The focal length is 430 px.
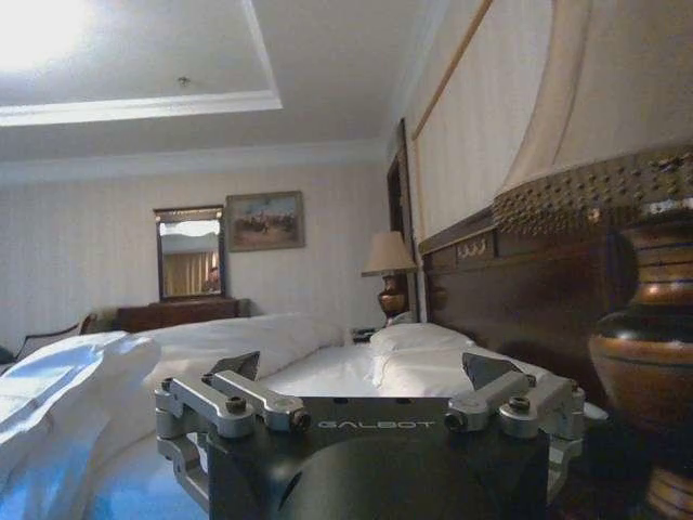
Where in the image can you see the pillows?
[423,345]

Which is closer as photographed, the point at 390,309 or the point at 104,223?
the point at 390,309

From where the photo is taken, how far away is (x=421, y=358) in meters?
1.376

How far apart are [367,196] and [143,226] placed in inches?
94.24

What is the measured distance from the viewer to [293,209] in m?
4.519

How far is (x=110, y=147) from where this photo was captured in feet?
13.849

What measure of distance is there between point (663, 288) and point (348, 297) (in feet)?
13.122

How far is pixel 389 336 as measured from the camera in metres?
2.096

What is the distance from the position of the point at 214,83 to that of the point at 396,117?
1.510m

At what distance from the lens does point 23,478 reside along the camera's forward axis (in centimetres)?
78.6

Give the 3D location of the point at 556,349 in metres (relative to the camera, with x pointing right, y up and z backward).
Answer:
(0.587, -0.233, -1.144)

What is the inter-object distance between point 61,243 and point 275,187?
233.1 centimetres

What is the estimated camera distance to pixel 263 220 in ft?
14.778

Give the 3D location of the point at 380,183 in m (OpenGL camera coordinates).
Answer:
(0.440, 0.854, -4.556)

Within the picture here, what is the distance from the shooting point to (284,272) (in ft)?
14.693

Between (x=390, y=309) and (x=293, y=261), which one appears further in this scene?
(x=293, y=261)

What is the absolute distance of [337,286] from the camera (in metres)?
4.477

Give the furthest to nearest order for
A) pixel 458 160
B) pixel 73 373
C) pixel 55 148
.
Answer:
pixel 55 148 > pixel 458 160 > pixel 73 373
